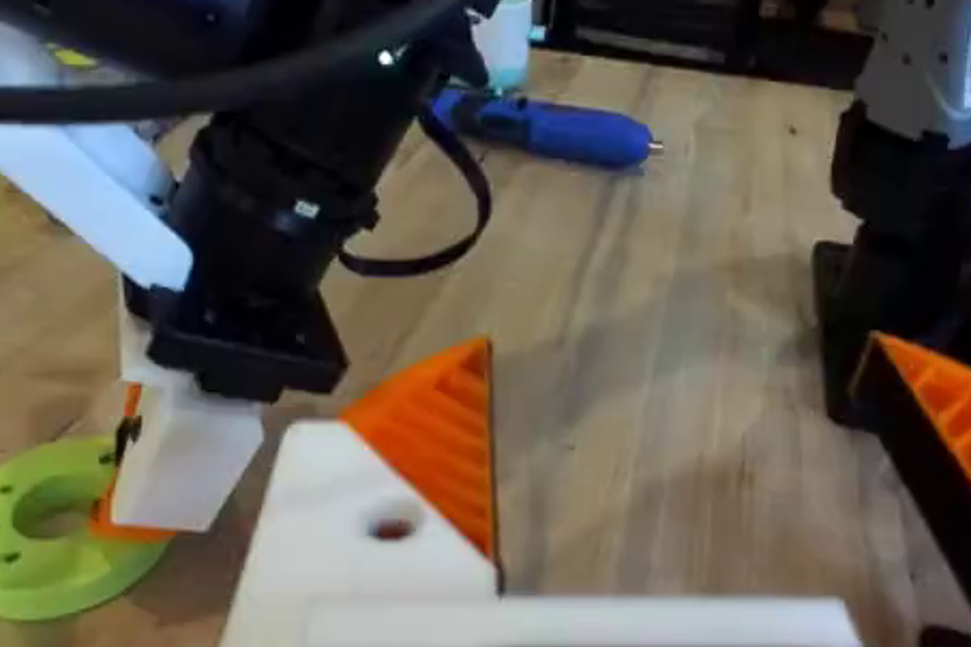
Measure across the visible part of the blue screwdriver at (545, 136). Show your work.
Real span: about 4.6 cm
Edge pixels: (542, 156), (552, 103)
Apparent span = sqrt((552 - 542)^2 + (156 - 103)^2) = 54 px
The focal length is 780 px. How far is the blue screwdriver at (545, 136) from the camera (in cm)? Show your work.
Distance from the camera = focal length * real span / apparent span = 780 * 4.6 / 54 = 66.4 cm
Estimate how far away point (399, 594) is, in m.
0.111
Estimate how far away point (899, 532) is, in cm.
37.0
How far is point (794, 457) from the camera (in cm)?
40.7
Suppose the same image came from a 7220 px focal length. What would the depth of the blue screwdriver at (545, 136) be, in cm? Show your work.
Distance from the camera = focal length * real span / apparent span = 7220 * 4.6 / 54 = 615.0 cm
